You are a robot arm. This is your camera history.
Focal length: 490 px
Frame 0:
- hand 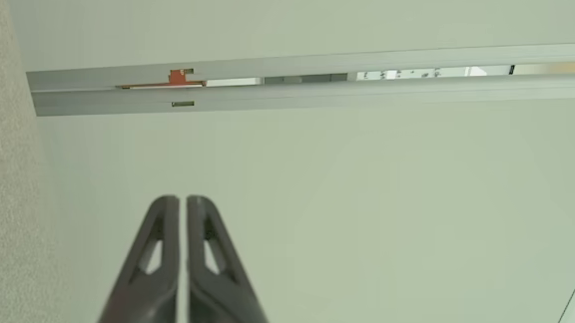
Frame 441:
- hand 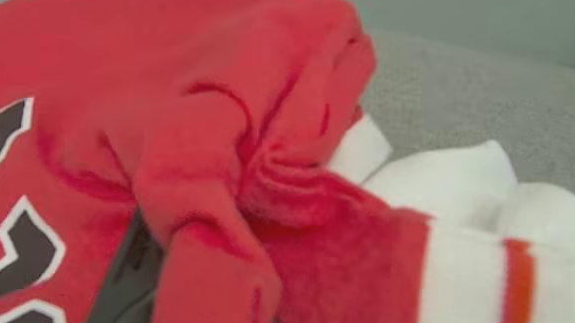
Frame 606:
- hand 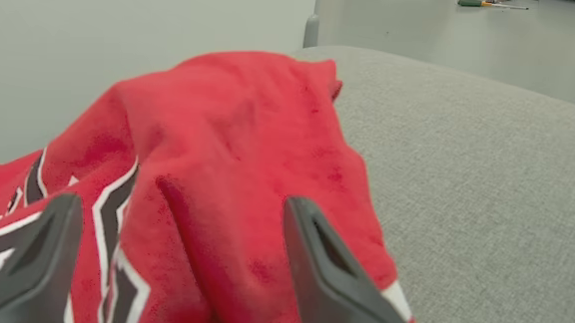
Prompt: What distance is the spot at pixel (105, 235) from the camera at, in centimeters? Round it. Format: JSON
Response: {"estimate_cm": 12}

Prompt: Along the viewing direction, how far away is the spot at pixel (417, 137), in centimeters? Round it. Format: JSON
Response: {"estimate_cm": 44}

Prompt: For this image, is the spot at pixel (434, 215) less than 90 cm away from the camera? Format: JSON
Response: {"estimate": true}

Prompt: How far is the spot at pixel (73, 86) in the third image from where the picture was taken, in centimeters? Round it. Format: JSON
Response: {"estimate_cm": 68}

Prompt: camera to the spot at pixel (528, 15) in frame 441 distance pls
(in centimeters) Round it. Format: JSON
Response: {"estimate_cm": 55}

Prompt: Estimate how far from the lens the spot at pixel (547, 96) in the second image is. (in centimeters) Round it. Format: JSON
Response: {"estimate_cm": 25}

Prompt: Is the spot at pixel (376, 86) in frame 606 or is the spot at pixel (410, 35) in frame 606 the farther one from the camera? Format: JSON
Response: {"estimate": "spot at pixel (410, 35) in frame 606"}

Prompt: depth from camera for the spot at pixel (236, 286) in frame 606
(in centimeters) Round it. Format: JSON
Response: {"estimate_cm": 11}

